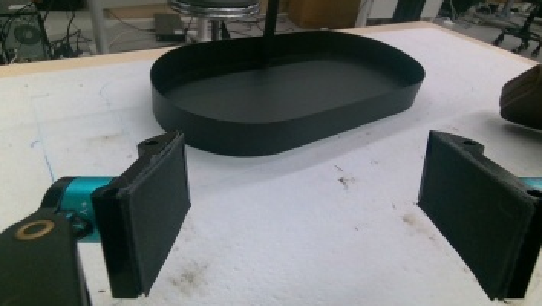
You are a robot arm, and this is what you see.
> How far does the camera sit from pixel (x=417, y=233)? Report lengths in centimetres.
21.2 centimetres
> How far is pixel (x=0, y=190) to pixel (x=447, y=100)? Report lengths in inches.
16.4 inches
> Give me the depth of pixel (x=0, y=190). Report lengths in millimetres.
200 millimetres
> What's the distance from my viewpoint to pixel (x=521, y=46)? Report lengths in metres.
2.947 metres
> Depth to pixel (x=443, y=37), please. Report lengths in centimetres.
59.7 centimetres
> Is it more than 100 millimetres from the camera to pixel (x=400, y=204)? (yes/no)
Yes
